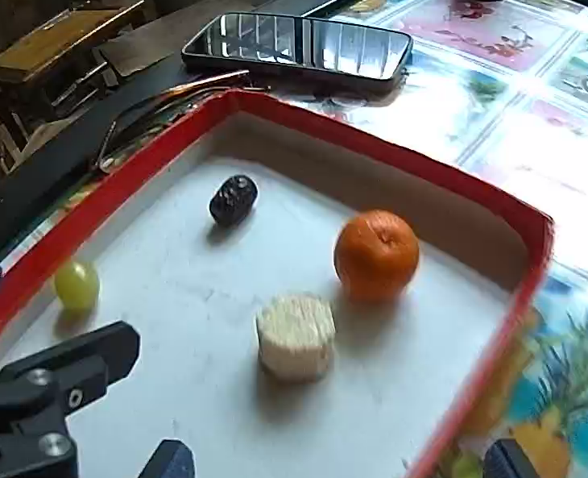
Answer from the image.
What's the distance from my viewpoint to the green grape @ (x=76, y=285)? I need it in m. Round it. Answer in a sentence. The green grape @ (x=76, y=285) sits about 0.22 m away.
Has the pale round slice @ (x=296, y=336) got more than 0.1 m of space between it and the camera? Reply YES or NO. YES
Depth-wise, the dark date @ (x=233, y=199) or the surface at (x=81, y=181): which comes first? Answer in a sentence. The dark date @ (x=233, y=199) is closer.
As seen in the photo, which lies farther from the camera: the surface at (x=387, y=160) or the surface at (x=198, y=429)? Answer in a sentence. The surface at (x=387, y=160) sits farther back.
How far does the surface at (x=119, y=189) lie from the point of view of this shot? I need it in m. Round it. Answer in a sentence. Its depth is about 0.26 m.
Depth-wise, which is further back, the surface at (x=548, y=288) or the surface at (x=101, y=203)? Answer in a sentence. I think the surface at (x=101, y=203).
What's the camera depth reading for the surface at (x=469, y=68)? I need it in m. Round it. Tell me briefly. 0.34 m.
